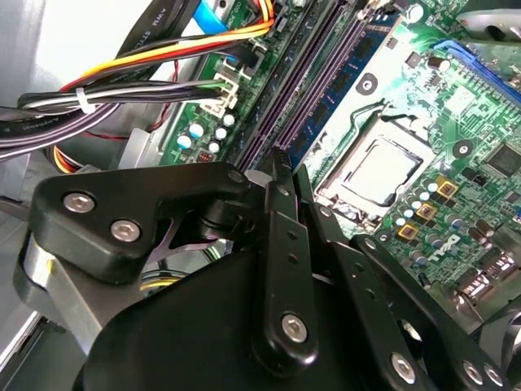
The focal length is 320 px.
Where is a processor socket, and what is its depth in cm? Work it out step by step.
Location: (387, 156)
Endpoints: (352, 205), (409, 129)
Apparent span = sqrt((409 - 352)^2 + (205 - 129)^2) = 95 px
Actual span: about 5.6 cm
Distance from the camera = focal length * actual span / apparent span = 320 * 5.6 / 95 = 18.9 cm
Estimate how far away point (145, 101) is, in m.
0.125
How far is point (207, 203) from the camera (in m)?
0.108
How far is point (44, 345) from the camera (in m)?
0.197
